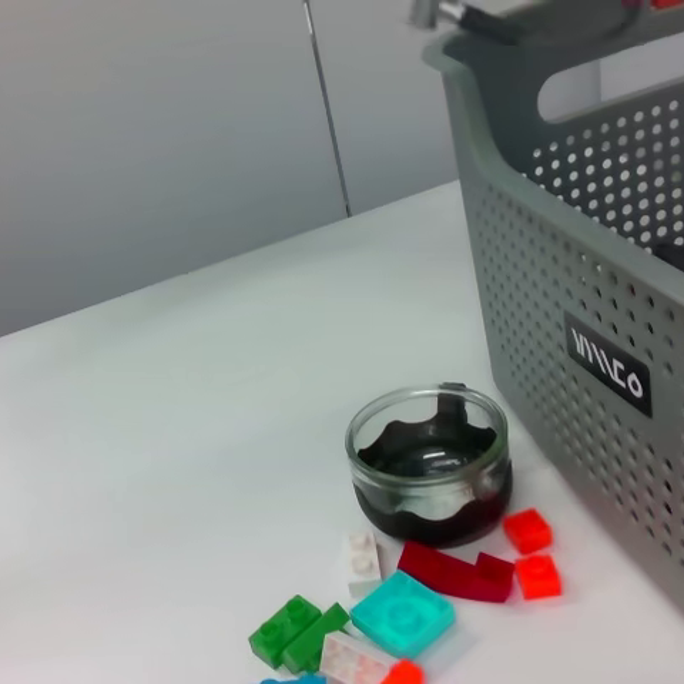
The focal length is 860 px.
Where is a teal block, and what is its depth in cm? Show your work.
Location: (403, 617)
Edges: (376, 588), (432, 644)
Span in pixels = sqrt((432 - 376)^2 + (644 - 588)^2) = 79 px
Real span ≈ 3.3 cm
Distance = focal length * real span / span in pixels = 860 * 3.3 / 79 = 35.9 cm
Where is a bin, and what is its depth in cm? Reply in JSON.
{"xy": [590, 242], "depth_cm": 29.0}
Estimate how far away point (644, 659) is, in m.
0.336
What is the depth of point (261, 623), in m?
0.398
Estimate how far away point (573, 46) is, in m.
0.435
